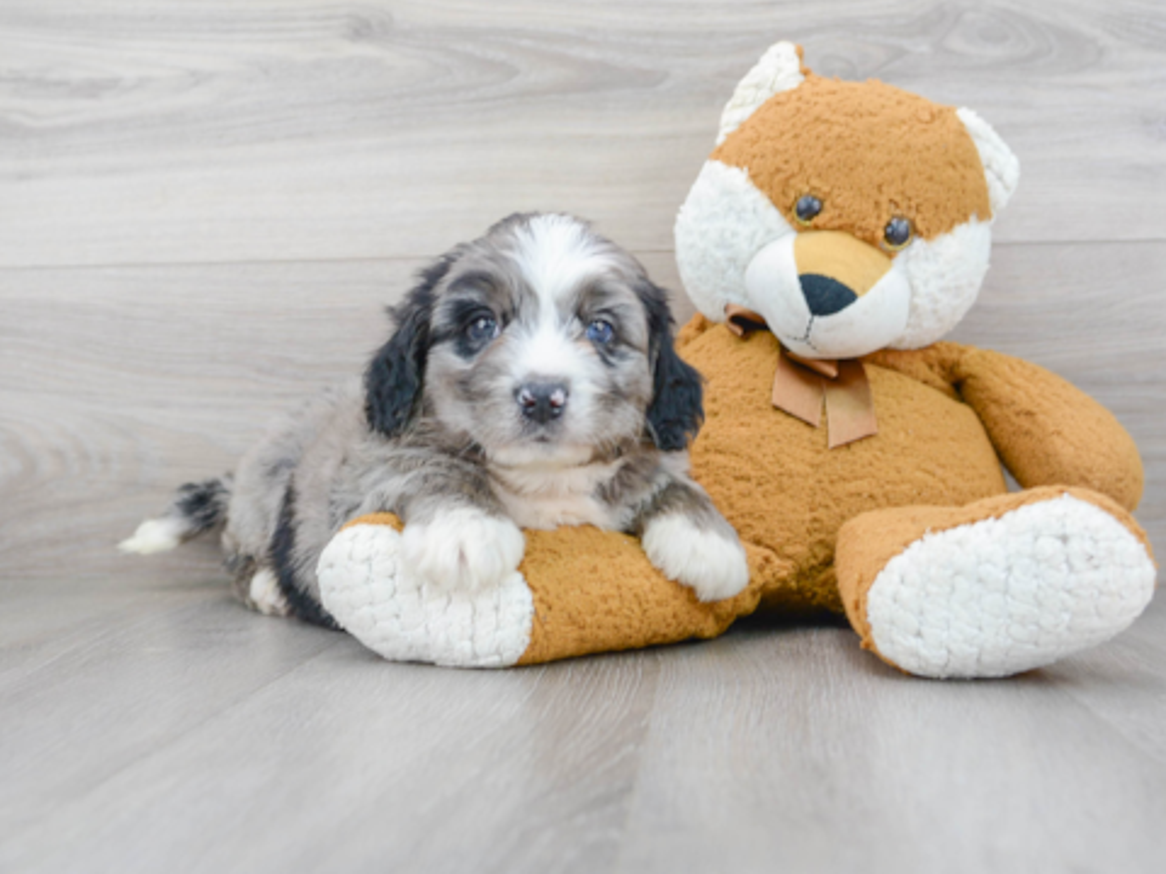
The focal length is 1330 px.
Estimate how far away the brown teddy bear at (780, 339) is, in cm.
57.7
